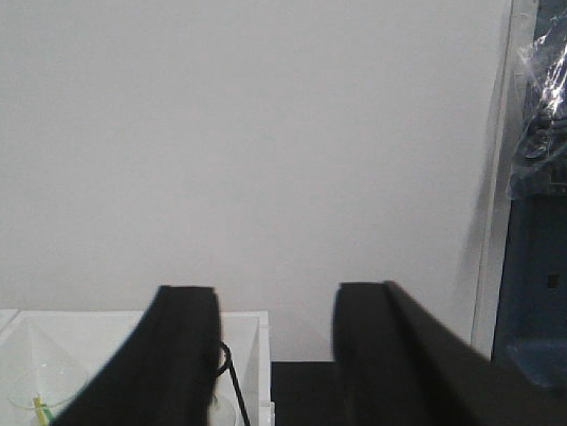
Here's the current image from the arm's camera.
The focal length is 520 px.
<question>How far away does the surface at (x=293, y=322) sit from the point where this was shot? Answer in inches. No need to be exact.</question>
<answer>The depth is 30 in.</answer>
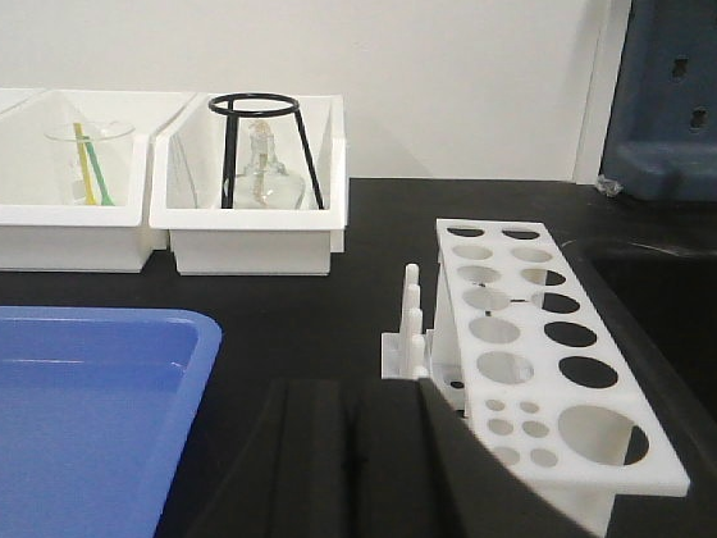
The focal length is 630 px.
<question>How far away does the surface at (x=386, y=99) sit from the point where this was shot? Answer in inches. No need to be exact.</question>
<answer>The depth is 30 in.</answer>
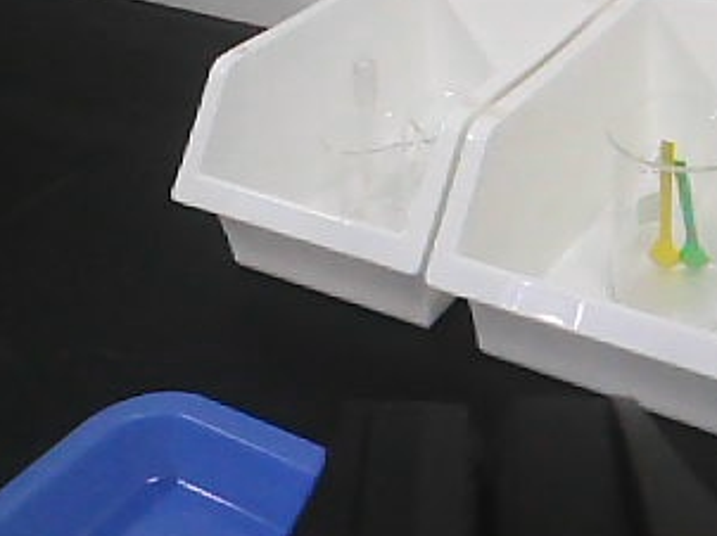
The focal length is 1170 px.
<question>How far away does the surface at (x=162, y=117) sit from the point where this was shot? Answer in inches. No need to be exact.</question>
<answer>The depth is 32 in.</answer>
